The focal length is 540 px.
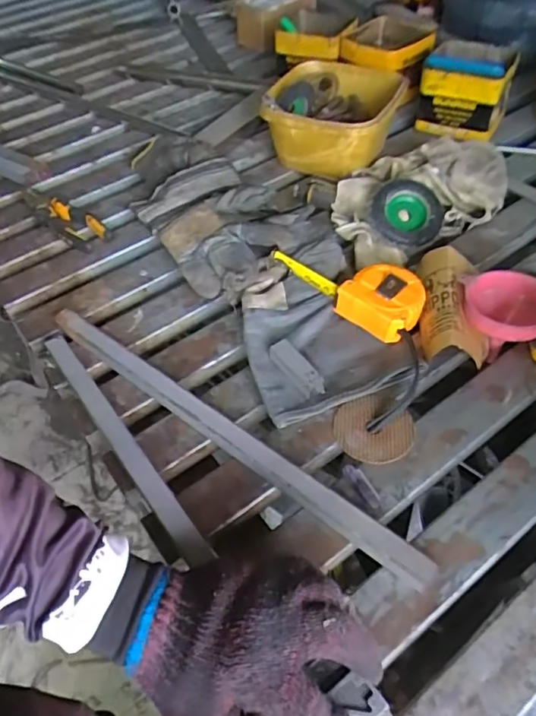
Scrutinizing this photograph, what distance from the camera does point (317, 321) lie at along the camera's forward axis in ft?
1.894

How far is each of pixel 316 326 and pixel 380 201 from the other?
0.188m

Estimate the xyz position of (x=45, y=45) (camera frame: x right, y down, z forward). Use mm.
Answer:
(-443, -619, 1077)

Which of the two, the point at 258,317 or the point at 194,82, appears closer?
the point at 258,317

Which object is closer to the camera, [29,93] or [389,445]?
[389,445]

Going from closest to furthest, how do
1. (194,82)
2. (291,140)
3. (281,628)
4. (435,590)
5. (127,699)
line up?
(281,628) → (435,590) → (291,140) → (194,82) → (127,699)

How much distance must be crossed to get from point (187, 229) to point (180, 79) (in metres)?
0.454

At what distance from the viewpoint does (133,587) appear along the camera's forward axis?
353 mm

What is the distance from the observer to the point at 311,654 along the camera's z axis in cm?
32.6

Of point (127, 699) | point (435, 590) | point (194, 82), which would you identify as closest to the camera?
point (435, 590)

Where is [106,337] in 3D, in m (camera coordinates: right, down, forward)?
(-0.174, -0.022, 0.584)

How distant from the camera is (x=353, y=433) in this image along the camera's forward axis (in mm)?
492

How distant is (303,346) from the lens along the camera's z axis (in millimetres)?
560

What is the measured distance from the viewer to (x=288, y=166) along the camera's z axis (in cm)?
75.4

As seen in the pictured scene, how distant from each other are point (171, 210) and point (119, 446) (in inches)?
13.64

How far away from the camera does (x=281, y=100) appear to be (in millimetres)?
742

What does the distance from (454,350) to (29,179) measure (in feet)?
2.107

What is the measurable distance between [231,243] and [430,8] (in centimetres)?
74.1

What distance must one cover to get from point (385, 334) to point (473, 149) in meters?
0.345

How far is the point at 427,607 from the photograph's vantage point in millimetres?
399

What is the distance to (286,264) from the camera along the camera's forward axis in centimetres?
60.0

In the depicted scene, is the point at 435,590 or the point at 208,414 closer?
the point at 435,590

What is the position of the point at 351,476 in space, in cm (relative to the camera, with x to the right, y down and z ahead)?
(7.1, 10.0, 46.0)
